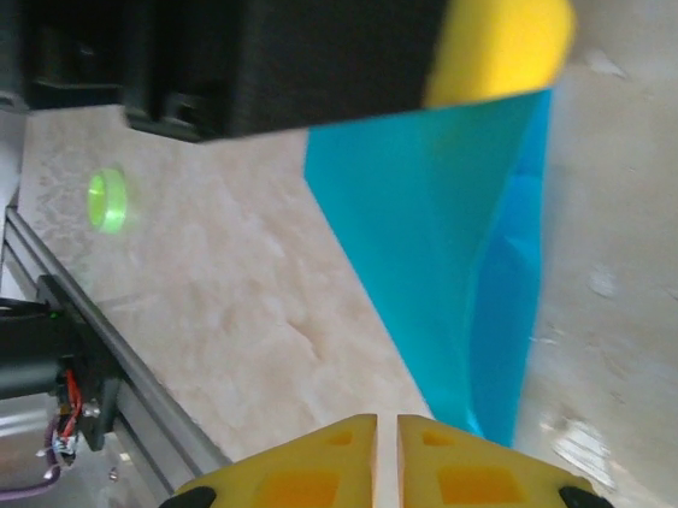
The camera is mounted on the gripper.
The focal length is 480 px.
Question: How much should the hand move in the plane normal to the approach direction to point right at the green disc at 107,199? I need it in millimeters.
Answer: 190 mm left; 30 mm down.

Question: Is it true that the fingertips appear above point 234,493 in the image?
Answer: Yes.

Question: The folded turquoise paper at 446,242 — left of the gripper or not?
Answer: No.

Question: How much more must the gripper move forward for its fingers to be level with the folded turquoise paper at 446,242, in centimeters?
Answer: ~6.4 cm.

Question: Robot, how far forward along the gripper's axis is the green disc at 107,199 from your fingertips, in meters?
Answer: ~0.239 m.

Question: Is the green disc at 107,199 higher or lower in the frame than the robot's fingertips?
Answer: Higher.

